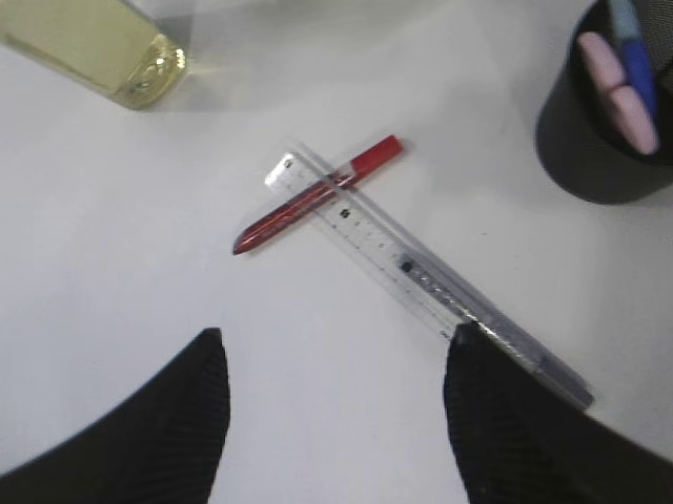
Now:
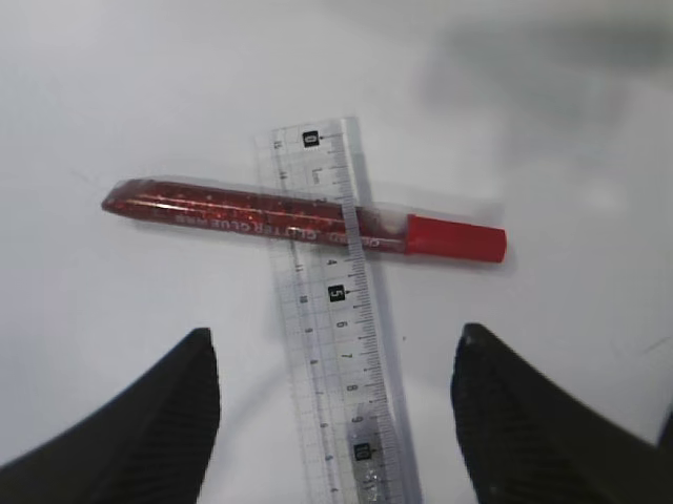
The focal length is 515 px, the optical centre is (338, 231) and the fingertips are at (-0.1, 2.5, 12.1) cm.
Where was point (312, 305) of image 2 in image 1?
[339, 225]
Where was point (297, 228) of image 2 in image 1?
[311, 202]
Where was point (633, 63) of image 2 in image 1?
out of view
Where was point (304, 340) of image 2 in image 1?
[348, 242]
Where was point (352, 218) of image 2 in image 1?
[328, 180]
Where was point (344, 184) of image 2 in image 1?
[314, 170]
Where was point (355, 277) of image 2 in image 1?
[347, 201]
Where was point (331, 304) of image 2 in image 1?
[346, 219]
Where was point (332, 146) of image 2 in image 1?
[298, 158]
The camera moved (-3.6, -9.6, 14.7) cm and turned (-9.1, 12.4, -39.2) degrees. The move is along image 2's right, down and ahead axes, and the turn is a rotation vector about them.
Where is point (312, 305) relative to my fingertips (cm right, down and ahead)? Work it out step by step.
Same point in image 1: (339, 225)
Lens distortion: small
Without the rotation = (339, 225) rotated by (9.1, -12.4, 39.2) degrees = (265, 112)
Shift in y = 112 - 305 = -193 px
Pixels from centre = 112 - 231 = -119 px
Depth = (focal length × move down - pixels from centre × move ahead) / shift = (515 × (-9.6) - (-119) × 14.7) / (-193) = (-4944 - (-1749.3)) / (-193) = -3194.7 / (-193) = 16.6 cm
Right of the camera = (x - centre x) × depth / focal length = (312 - 338) × 16.6 / 515 = -0.8 cm
Down from the camera = (y - centre y) × depth / focal length = (305 - 231) × 16.6 / 515 = 2.4 cm
From the fingertips = (right, down, depth) - fingertips = (-0.8, 2.4, 16.6) - (-0.1, 2.5, 12.1) = (-0.7, -0.1, 4.5) cm
Between the fingers? no
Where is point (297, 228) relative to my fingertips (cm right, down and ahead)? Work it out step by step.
Same point in image 1: (311, 202)
Lens distortion: small
Without the rotation = (311, 202) rotated by (9.1, -12.4, 39.2) degrees = (257, 73)
Shift in y = 73 - 228 = -155 px
Pixels from centre = 73 - 231 = -158 px
Depth = (focal length × move down - pixels from centre × move ahead) / shift = (515 × (-9.6) - (-158) × 14.7) / (-155) = (-4944 - (-2322.6)) / (-155) = -2621.4 / (-155) = 16.9 cm
Right of the camera = (x - centre x) × depth / focal length = (297 - 338) × 16.9 / 515 = -1.3 cm
Down from the camera = (y - centre y) × depth / focal length = (228 - 231) × 16.9 / 515 = -0.1 cm
From the fingertips = (right, down, depth) - fingertips = (-1.3, -0.1, 16.9) - (-0.1, 2.5, 12.1) = (-1.2, -2.6, 4.8) cm
Between the fingers? no
